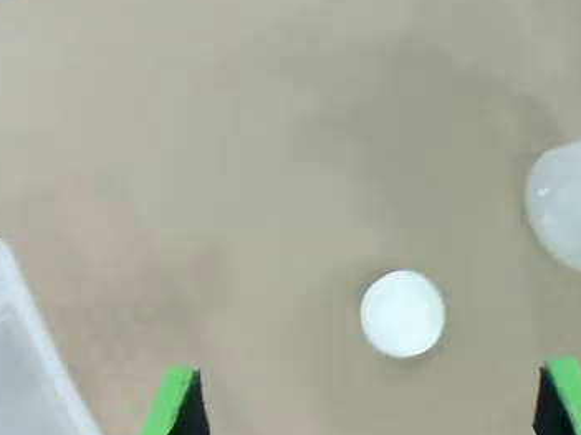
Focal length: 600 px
Distance between pixel (x=374, y=45) and pixel (x=163, y=214) please
In mm, please. No need to be exact. Spell it out. two hundred seven millimetres
In this photo, does pixel (x=364, y=22) lie less than 640 millimetres from the point the shot was taken from? True or false? true
Pixel (x=249, y=323) or pixel (x=374, y=45), which one's closer? pixel (x=249, y=323)
Which one's further back, pixel (x=10, y=186) or pixel (x=464, y=134)? pixel (x=464, y=134)
